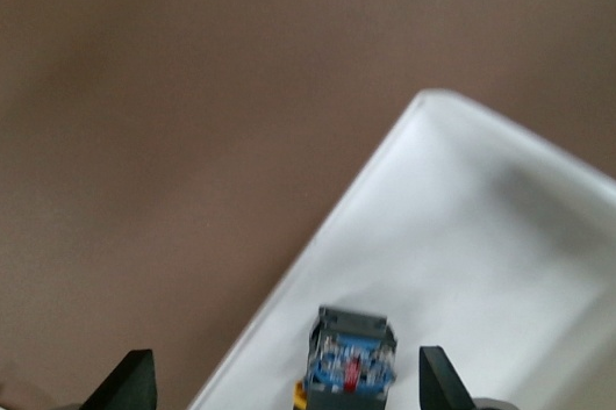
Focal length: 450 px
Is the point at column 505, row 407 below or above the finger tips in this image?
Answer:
below
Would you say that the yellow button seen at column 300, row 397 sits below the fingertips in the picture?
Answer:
yes
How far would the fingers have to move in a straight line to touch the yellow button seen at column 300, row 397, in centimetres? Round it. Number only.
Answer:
7
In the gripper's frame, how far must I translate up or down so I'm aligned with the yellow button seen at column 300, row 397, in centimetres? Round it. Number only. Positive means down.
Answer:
5
